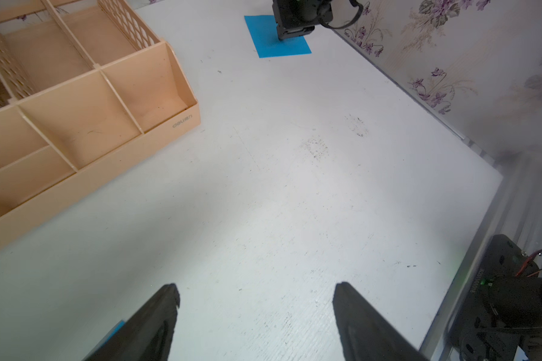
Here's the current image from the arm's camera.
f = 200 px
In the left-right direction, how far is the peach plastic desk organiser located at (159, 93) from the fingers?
Left 14.4cm
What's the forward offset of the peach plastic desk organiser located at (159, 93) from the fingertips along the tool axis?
Around 25.5cm
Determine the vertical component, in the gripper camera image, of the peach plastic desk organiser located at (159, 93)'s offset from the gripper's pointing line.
Up 5.7cm
